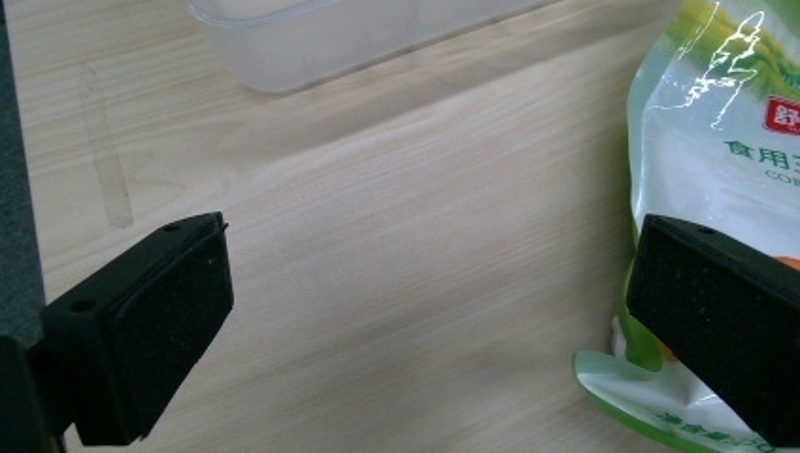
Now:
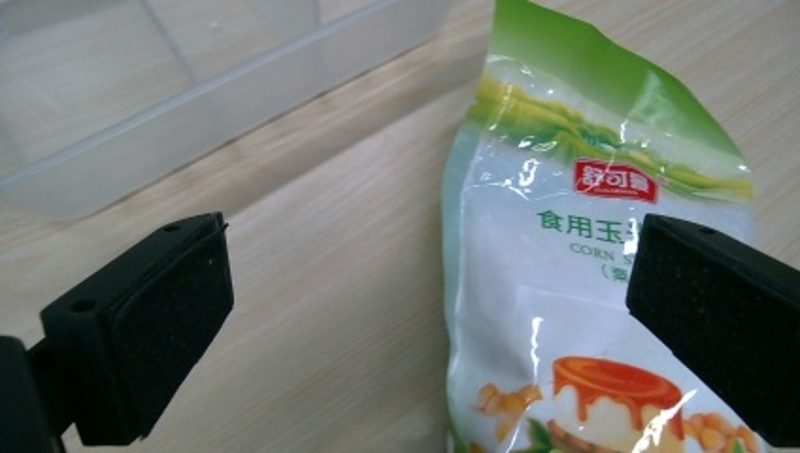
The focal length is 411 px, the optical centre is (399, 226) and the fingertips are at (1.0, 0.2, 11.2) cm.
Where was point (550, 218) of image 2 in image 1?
[738, 147]
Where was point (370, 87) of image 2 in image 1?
[543, 20]
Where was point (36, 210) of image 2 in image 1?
[240, 69]
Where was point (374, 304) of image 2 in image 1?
[538, 212]
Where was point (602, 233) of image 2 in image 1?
[798, 166]
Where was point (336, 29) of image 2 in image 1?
out of view
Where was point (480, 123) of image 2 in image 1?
[675, 42]
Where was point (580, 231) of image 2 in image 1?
[774, 162]
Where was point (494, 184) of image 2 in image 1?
[679, 106]
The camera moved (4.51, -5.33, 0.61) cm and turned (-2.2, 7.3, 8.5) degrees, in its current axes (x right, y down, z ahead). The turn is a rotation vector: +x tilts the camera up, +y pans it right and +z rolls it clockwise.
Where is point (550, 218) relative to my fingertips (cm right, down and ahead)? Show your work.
Same point in image 1: (738, 147)
Lens distortion: small
With the camera's turn undone = (738, 147) rotated by (2.2, -7.3, -8.5) degrees = (646, 96)
Parallax in y = 96 - 218 = -122 px
Pixels from centre = 96 - 226 = -130 px
Depth = (focal length × move down - pixels from centre × move ahead) / parallax = (411 × (-5.33) - (-130) × 0.61) / (-122) = (-2190.63 - (-79.3)) / (-122) = -2111.33 / (-122) = 17.3 cm
Right of the camera = (x - centre x) × depth / focal length = (550 - 399) × 17.3 / 411 = 6.4 cm
Down from the camera = (y - centre y) × depth / focal length = (218 - 226) × 17.3 / 411 = -0.3 cm
Offset = (right, down, depth) - fingertips = (6.4, -0.3, 17.3) - (1.0, 0.2, 11.2) = (5.4, -0.5, 6.1) cm
Between the fingers? no
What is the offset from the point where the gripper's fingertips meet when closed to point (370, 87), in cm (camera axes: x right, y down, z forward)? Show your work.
Same point in image 1: (543, 20)
Lens distortion: small
With the camera's turn undone = (543, 20) rotated by (2.2, -7.3, -8.5) degrees = (457, -8)
Parallax in y = -8 - 87 = -95 px
Pixels from centre = -8 - 226 = -234 px
Depth = (focal length × move down - pixels from centre × move ahead) / parallax = (411 × (-5.33) - (-234) × 0.61) / (-95) = (-2190.63 - (-142.74)) / (-95) = -2047.89 / (-95) = 21.6 cm
Right of the camera = (x - centre x) × depth / focal length = (370 - 399) × 21.6 / 411 = -1.5 cm
Down from the camera = (y - centre y) × depth / focal length = (87 - 226) × 21.6 / 411 = -7.3 cm
Offset = (right, down, depth) - fingertips = (-1.5, -7.3, 21.6) - (1.0, 0.2, 11.2) = (-2.5, -7.5, 10.4) cm
Between the fingers? no
